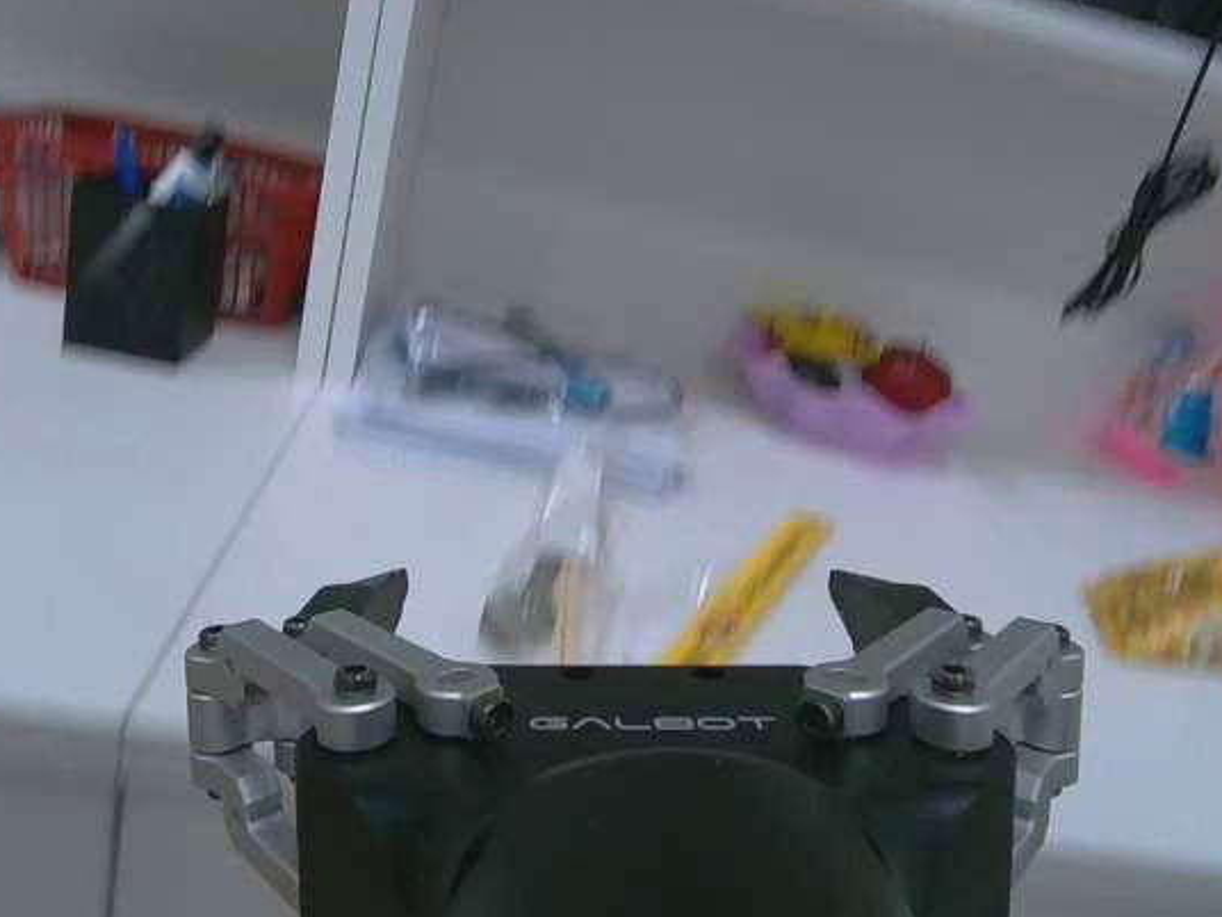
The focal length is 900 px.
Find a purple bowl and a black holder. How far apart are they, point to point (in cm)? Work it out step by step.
Purple bowl: pixel (853, 420), depth ≈ 69.5 cm
Black holder: pixel (144, 263), depth ≈ 54.3 cm
Offset in the image plane ≈ 49.0 cm
Depth offset = 69.5 − 54.3 = 15.2 cm
Straight-line distance = √(offset in the image plane² + depth offset²) = √(49.0² + 15.2²) = 51.3 cm
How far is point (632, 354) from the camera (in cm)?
84.8
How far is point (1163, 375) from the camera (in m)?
0.875
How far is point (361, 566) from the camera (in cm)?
41.1
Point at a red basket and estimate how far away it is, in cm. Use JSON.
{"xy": [44, 147], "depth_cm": 59.5}
